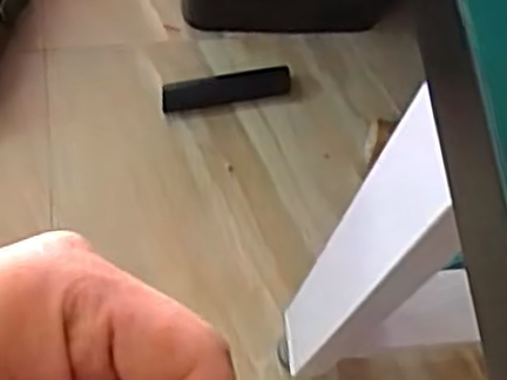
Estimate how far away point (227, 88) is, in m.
1.154
